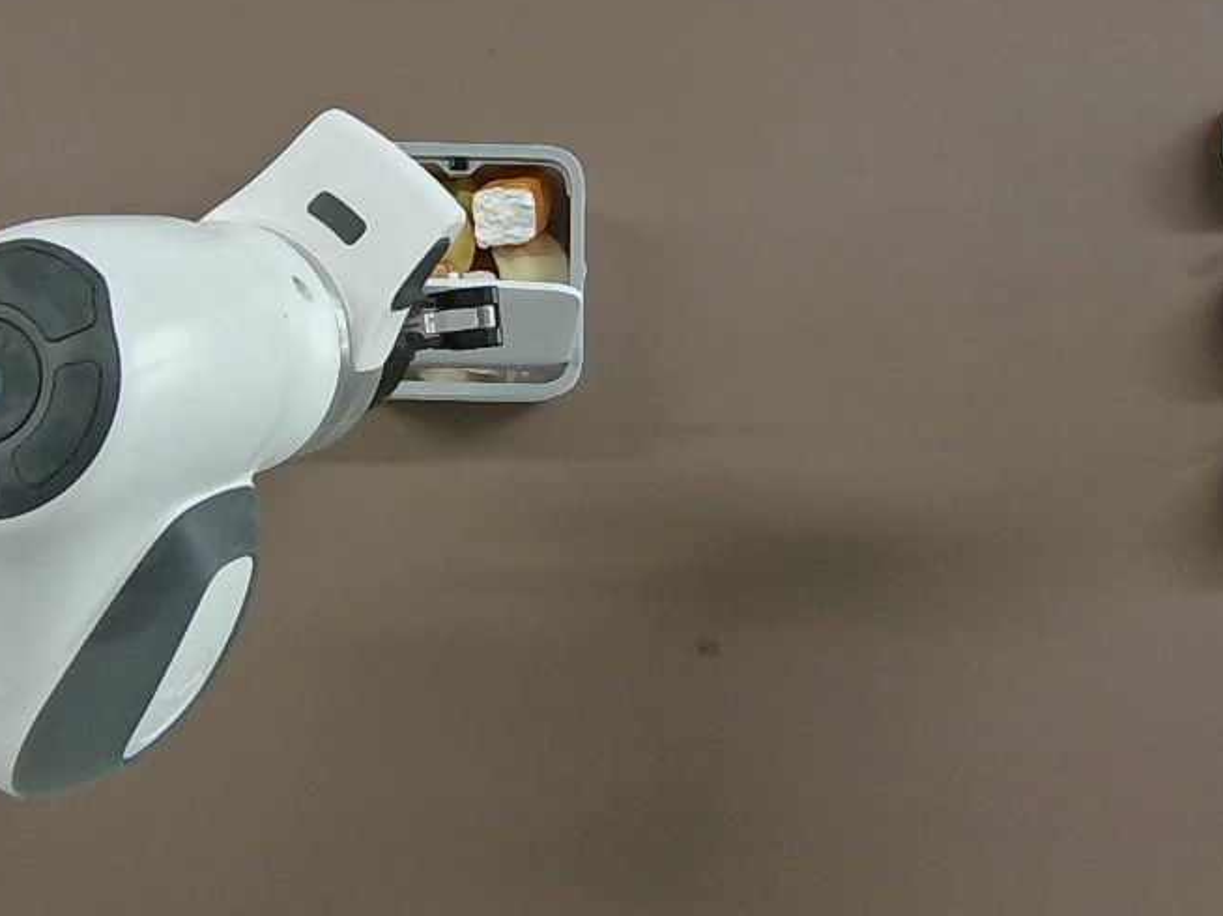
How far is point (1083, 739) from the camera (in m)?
0.847
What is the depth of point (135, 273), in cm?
33.8
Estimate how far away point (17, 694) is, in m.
0.358
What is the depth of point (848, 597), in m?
0.855
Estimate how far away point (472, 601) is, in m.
0.852
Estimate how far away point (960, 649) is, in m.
0.852
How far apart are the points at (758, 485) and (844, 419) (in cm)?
7.4
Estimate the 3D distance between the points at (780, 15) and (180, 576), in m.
0.677
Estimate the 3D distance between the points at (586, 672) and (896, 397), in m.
0.282
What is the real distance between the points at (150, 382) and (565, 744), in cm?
60.2
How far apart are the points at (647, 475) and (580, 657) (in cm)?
12.8
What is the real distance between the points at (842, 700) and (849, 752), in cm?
3.3
